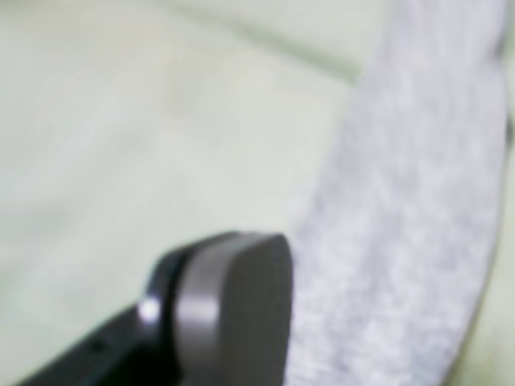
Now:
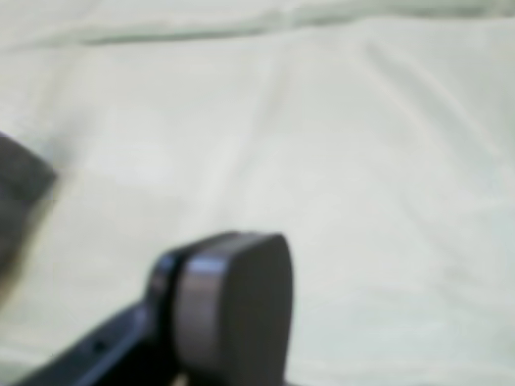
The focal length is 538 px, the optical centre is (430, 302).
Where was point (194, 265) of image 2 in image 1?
on the gripper
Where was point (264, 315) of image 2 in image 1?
on the gripper
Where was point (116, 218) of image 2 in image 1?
hidden
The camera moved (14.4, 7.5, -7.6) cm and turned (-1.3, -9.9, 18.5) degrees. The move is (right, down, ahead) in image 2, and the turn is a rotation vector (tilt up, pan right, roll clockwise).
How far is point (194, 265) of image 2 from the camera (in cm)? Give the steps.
Match in image 1: it moves with the camera, so can't triangulate
Depth by eye ≈ 7.6 cm
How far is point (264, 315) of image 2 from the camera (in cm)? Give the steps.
Match in image 1: it moves with the camera, so can't triangulate
Depth by eye ≈ 8.9 cm
